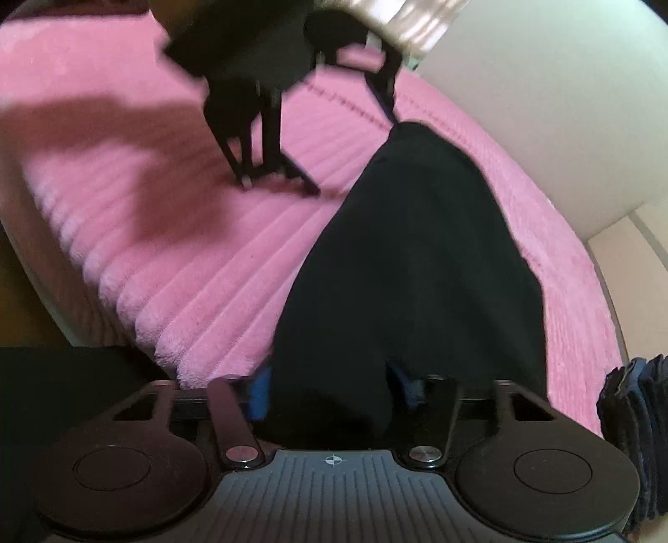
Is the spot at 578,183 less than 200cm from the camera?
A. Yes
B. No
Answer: A
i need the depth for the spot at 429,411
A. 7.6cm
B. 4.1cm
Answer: A
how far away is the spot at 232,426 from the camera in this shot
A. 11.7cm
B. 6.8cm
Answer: B
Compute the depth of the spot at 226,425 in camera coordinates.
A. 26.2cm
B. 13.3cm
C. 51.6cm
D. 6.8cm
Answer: D
